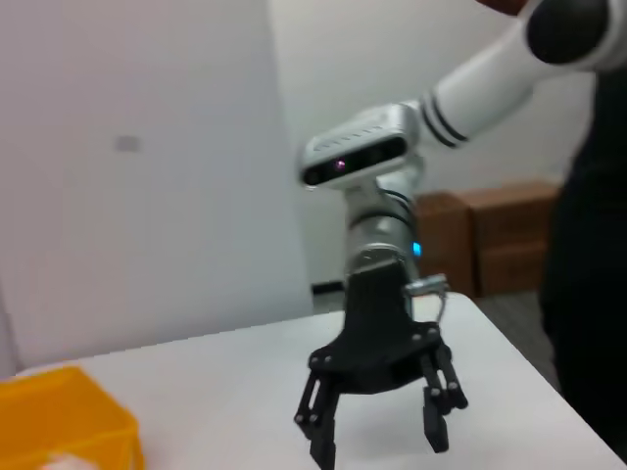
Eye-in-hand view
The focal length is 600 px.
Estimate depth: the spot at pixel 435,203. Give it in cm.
254.7 centimeters
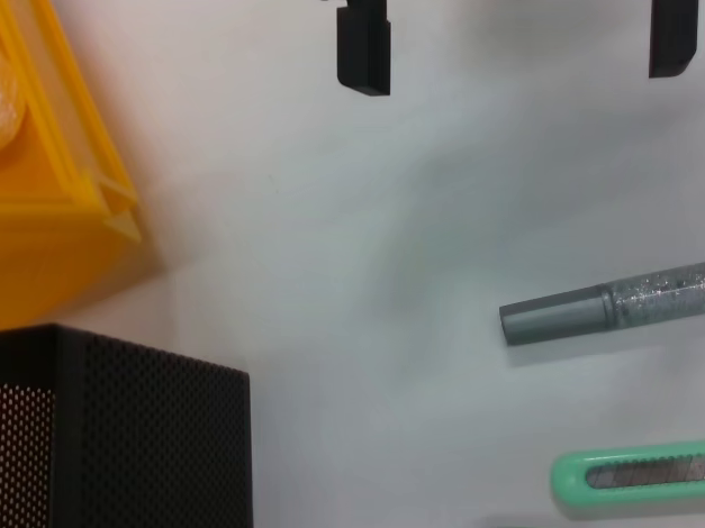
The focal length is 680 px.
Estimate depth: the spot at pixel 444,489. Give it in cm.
22.1 centimeters
